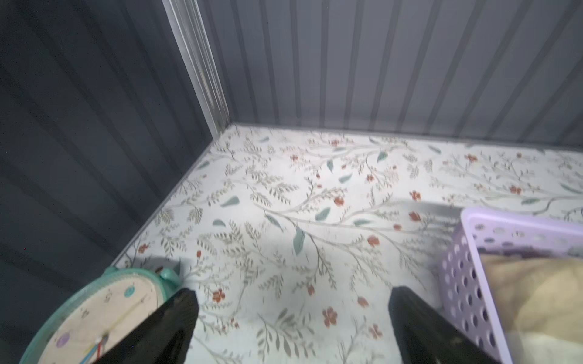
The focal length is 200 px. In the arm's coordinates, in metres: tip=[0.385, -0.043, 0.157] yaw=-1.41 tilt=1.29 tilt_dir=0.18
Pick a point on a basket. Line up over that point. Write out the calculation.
Basket: at (464, 283)
Spot straight below the gripper: (303, 357)
Gap right in the picture ≈ 0.145 m
Gap up in the picture ≈ 0.038 m
Picture right, in the arm's axes = (cos(yaw), sin(yaw)) = (cos(-1.41), sin(-1.41)) = (0.160, -0.987)
Picture up, in the arm's axes = (-sin(yaw), cos(yaw)) = (0.987, 0.160)
Move = gap right · picture right + gap up · picture up = 0.145 · (0.160, -0.987) + 0.038 · (0.987, 0.160) = (0.061, -0.137) m
New position = tip + move = (0.385, -0.043) + (0.061, -0.137) = (0.446, -0.180) m
Distance to move = √(0.061² + (-0.137)²) = 0.150 m
Lined up before the move (within 0.02 m)? 0.150 ≥ 0.02, so no
